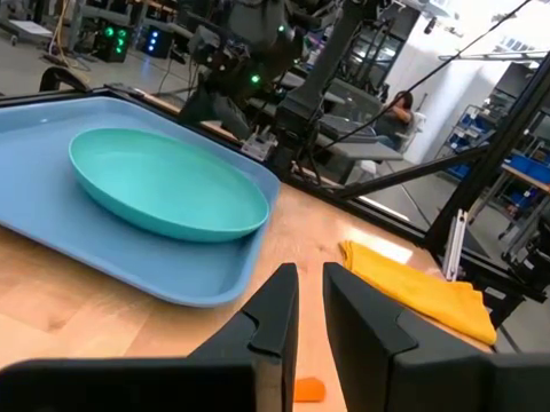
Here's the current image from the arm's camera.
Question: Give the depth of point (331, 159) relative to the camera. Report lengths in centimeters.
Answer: Around 108.0 cm.

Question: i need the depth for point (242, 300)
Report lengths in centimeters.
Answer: The depth is 41.3 cm.

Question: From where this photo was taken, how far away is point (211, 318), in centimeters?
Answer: I'd say 36.9 cm.

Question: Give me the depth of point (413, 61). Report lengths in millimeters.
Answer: About 4372 mm from the camera.

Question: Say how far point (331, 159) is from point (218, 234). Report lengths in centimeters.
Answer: It comes to 69.1 cm.

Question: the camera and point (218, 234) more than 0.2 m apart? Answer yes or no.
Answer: Yes.

